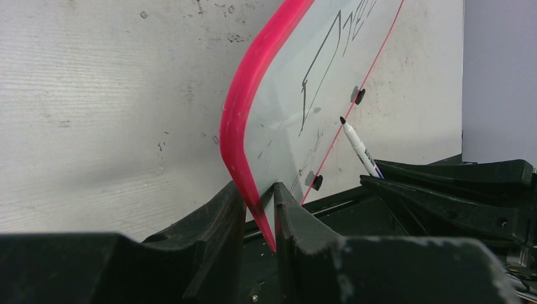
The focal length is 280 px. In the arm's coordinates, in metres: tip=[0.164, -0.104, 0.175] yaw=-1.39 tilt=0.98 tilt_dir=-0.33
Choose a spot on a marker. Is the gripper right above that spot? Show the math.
Marker: at (358, 145)
Where the gripper would land: (169, 160)
Gap right in the picture ≈ 0.122 m
Gap up in the picture ≈ 0.018 m
Picture right, in the arm's axes = (cos(yaw), sin(yaw)) = (cos(-1.39), sin(-1.39)) = (0.180, -0.984)
Picture up, in the arm's axes = (-sin(yaw), cos(yaw)) = (0.984, 0.180)
Move = gap right × picture right + gap up × picture up = 0.122 × (0.180, -0.984) + 0.018 × (0.984, 0.180) = (0.040, -0.117) m
New position = tip + move = (0.164, -0.104) + (0.040, -0.117) = (0.204, -0.221) m
Length of the move = √(0.040² + (-0.117)²) = 0.124 m
Lined up (within 0.02 m)? 0.124 ≥ 0.02, so no
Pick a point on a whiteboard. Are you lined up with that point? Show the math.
Whiteboard: at (285, 70)
Where the gripper would land: (169, 160)
Gap right in the picture ≈ -0.019 m (as if seen from straight overhead; perspective puts the point's pixel right of the landing spot)
Gap up in the picture ≈ 0.051 m
Picture right, in the arm's axes = (cos(yaw), sin(yaw)) = (cos(-1.39), sin(-1.39)) = (0.180, -0.984)
Picture up, in the arm's axes = (-sin(yaw), cos(yaw)) = (0.984, 0.180)
Move = gap right × picture right + gap up × picture up = -0.019 × (0.180, -0.984) + 0.051 × (0.984, 0.180) = (0.047, 0.028) m
New position = tip + move = (0.164, -0.104) + (0.047, 0.028) = (0.211, -0.076) m
Length of the move = √(0.047² + 0.028²) = 0.055 m
Lined up (within 0.02 m)? 0.055 ≥ 0.02, so no
